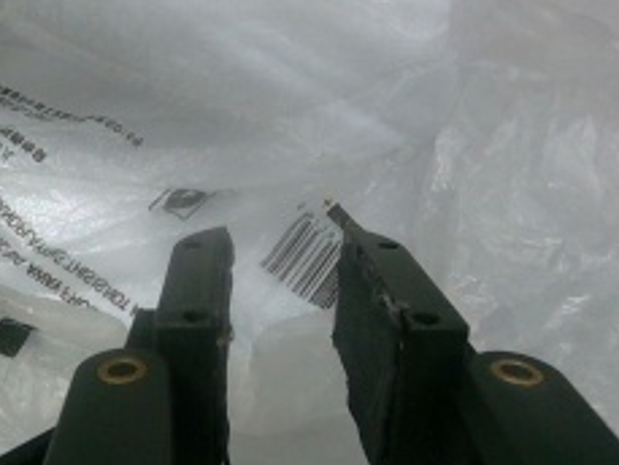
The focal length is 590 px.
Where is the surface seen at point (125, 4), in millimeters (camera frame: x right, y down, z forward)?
(-71, -88, 222)

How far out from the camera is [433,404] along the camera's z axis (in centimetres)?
8.2

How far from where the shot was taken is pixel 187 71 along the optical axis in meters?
0.221

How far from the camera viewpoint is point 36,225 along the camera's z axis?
169 millimetres

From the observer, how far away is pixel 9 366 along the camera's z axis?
144mm

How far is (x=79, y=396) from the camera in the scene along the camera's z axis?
6.3cm

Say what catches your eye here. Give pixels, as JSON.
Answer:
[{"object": "clear bag", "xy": [60, 79]}]

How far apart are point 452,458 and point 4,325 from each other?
124 mm

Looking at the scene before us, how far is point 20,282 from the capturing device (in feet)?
0.529

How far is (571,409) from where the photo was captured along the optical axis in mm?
70

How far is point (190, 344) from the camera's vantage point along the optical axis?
0.073 meters

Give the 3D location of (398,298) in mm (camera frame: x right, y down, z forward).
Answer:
(12, 9, 83)
